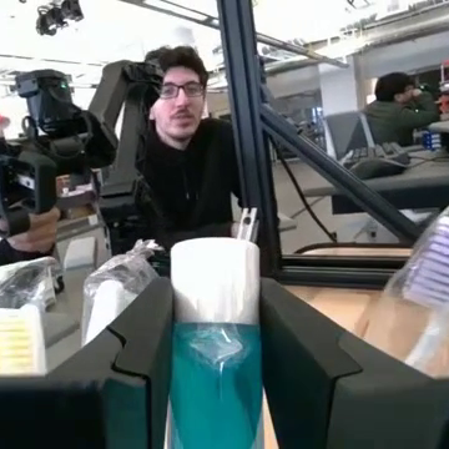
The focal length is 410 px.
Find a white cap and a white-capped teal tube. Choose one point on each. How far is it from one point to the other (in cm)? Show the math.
White cap: at (215, 262), depth ~ 9.4 cm
White-capped teal tube: at (217, 381), depth ~ 8.6 cm
Offset across the image ~ 2.5 cm
Depth offset = 9.4 - 8.6 = 0.8 cm
Total distance = sqrt(offset across the image**2 + depth offset**2) = sqrt(2.5**2 + 0.8**2) = 2.6 cm
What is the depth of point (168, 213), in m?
1.117
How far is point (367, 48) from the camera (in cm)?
417.2
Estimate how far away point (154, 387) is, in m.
0.062
